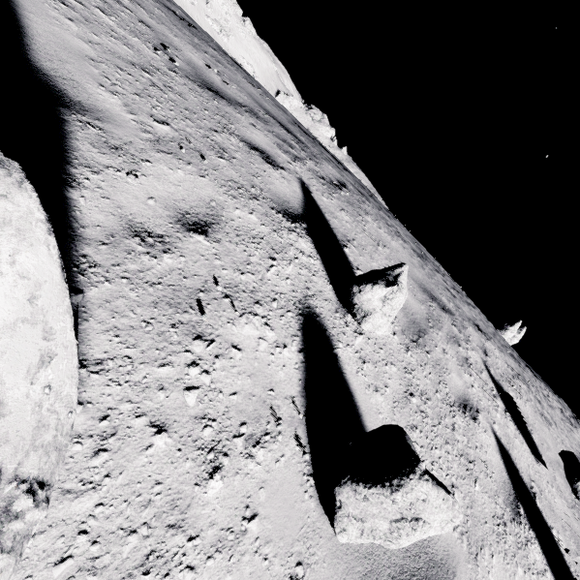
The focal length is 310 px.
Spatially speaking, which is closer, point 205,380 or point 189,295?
point 205,380

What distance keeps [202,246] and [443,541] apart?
2.87 metres

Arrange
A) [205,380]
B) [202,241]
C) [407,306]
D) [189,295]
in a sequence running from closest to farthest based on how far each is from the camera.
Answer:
[205,380] < [189,295] < [202,241] < [407,306]

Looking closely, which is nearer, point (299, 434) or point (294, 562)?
point (294, 562)

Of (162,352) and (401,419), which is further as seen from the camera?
(401,419)

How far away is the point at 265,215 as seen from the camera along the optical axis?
292 cm

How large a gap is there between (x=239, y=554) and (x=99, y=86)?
3.12m

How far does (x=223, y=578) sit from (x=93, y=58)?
3.57 metres

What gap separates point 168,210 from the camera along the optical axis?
6.86 ft

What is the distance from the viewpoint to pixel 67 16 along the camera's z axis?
2598mm

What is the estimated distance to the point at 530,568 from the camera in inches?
122

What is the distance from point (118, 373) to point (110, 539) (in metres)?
0.63

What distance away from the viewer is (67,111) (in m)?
1.96

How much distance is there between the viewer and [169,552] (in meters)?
1.26

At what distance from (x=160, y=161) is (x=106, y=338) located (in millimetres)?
1429

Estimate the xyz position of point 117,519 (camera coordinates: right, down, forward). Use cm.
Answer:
(-67, 90, 120)

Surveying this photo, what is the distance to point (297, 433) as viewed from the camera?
6.41 ft

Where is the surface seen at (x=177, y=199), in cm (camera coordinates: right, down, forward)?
(-80, -64, 219)

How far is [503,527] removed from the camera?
3.12 meters

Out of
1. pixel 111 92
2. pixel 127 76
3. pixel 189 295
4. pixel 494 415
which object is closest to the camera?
pixel 189 295

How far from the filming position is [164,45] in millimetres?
3771

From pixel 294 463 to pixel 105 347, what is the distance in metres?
1.24

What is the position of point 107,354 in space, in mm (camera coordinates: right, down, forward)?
(-854, 304, 1444)
